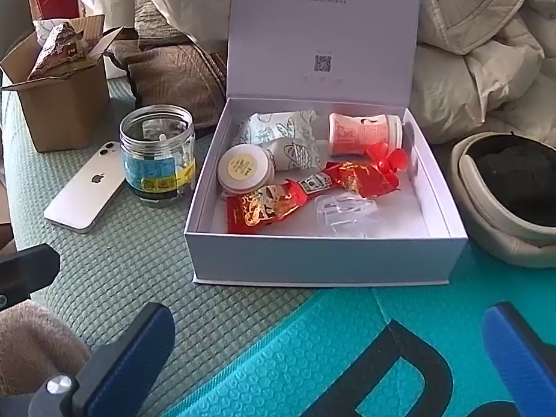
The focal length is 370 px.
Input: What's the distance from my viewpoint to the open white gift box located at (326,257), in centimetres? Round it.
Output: 28 centimetres.
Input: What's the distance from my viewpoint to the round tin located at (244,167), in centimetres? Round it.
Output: 36 centimetres.
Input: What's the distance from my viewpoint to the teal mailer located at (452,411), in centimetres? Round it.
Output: 23 centimetres.
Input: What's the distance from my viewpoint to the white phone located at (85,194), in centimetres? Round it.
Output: 34 centimetres.
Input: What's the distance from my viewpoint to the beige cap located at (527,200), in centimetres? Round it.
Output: 33 centimetres.
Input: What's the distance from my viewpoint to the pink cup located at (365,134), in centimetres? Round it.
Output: 41 centimetres.
